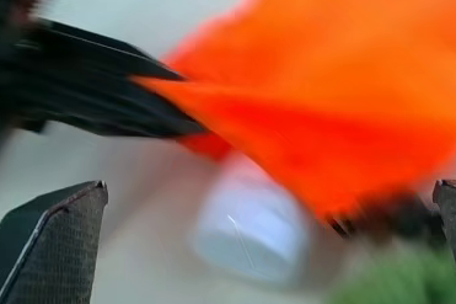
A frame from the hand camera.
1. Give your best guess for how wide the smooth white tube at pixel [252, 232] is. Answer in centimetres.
Maybe 4.2 cm.
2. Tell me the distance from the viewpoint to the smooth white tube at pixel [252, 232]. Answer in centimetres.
About 16.9 cm.
